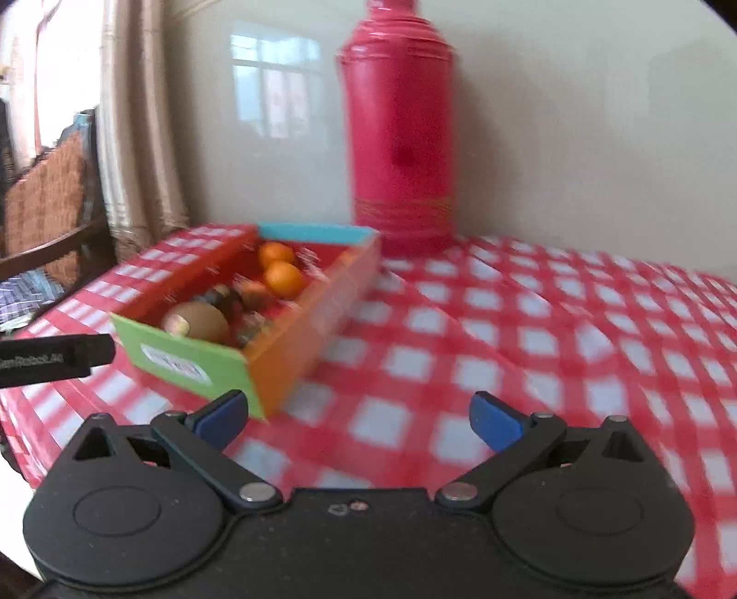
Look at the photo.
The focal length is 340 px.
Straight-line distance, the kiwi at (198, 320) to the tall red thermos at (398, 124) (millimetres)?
281 millimetres
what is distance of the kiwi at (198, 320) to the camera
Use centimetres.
25.8 centimetres
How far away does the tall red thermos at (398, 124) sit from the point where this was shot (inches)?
13.0 inches
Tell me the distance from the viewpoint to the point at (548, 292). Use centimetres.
33.8 centimetres
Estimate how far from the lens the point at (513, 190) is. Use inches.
18.3 inches
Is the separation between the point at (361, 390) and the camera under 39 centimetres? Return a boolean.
True
